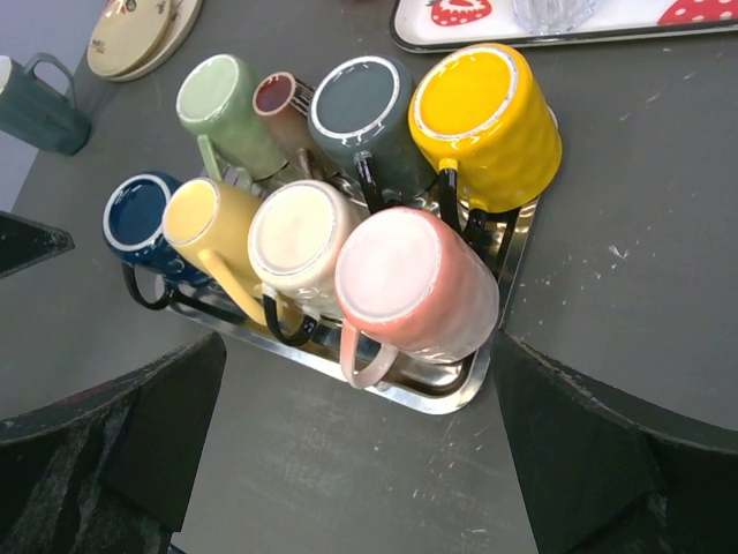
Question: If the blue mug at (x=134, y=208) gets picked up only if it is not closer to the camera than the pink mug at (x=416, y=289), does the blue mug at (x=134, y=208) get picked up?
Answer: yes

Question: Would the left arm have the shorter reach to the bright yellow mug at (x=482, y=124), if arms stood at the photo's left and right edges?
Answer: no

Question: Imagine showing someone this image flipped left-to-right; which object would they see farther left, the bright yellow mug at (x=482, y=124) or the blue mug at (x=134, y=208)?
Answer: the bright yellow mug

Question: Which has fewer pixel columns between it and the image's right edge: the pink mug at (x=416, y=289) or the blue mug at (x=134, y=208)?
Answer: the pink mug

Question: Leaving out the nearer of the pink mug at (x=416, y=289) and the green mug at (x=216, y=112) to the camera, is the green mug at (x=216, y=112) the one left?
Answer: yes

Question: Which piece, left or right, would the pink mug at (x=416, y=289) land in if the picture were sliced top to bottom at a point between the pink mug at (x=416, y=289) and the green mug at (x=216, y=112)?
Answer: right

